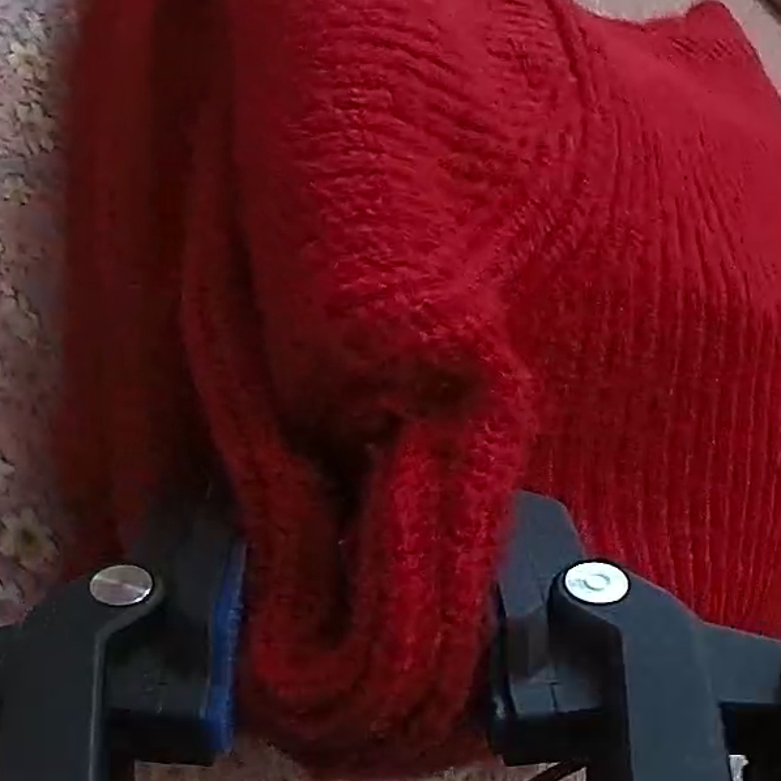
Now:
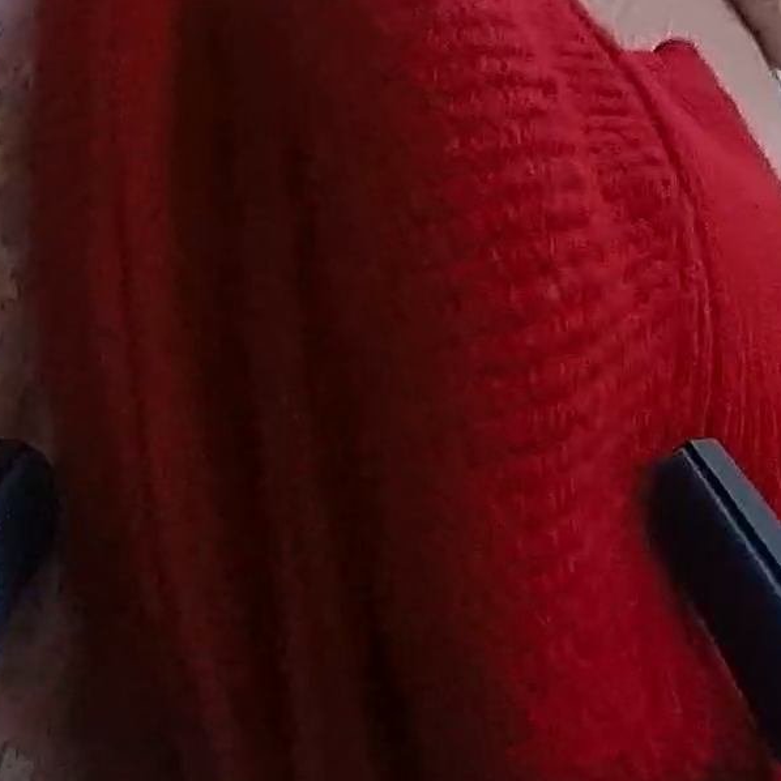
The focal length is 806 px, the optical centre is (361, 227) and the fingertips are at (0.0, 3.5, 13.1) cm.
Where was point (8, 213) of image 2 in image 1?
[49, 96]
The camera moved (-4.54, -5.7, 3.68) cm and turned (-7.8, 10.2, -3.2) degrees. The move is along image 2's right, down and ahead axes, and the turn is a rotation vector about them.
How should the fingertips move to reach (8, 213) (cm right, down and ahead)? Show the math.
In image 1: (49, 96)
Lens distortion: significant, but it mostly cancels in the depth
Without the rotation = (49, 96) rotated by (7.8, -10.2, 3.2) degrees = (-133, -62)
Parallax in y = -62 - 213 = -275 px
Pixels from centre = -62 - 227 = -289 px
Depth = (focal length × move down - pixels from centre × move ahead) / parallax = (806 × (-5.7) - (-289) × 3.68) / (-275) = (-4594.2 - (-1063.52)) / (-275) = -3530.68 / (-275) = 12.8 cm
Right of the camera ≈ -6.0 cm
Down from the camera ≈ -0.2 cm
From the fingertips = (right, down, depth) - fingertips = (-6.0, -0.2, 12.8) - (0.0, 3.5, 13.1) = (-6.0, -3.7, -0.3) cm
Would closing now pinch that exact spot? no
